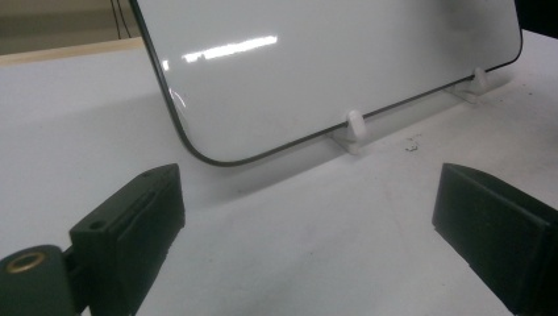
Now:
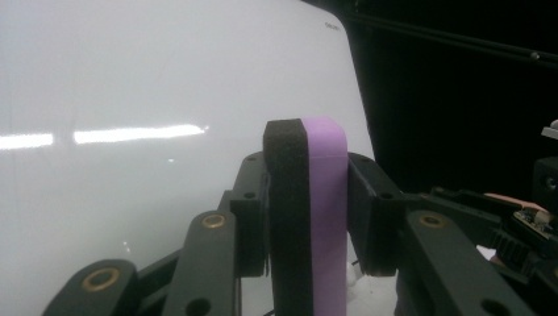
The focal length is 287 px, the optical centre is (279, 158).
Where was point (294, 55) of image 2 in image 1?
out of view
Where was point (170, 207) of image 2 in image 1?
out of view
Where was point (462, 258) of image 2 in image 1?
on the gripper
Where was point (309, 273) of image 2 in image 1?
out of view
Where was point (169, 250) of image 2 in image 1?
[331, 32]
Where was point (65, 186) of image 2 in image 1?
out of view
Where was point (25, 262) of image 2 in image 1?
[245, 25]
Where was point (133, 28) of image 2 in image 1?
out of view
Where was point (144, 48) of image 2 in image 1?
out of view
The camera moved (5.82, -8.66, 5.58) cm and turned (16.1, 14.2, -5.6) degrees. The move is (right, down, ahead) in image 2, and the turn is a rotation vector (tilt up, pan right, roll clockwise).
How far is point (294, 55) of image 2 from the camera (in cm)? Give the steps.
In image 1: out of view, so can't triangulate
Depth by eye: about 29.0 cm
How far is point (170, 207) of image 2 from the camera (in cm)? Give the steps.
In image 1: out of view, so can't triangulate
Depth by eye: about 18.4 cm
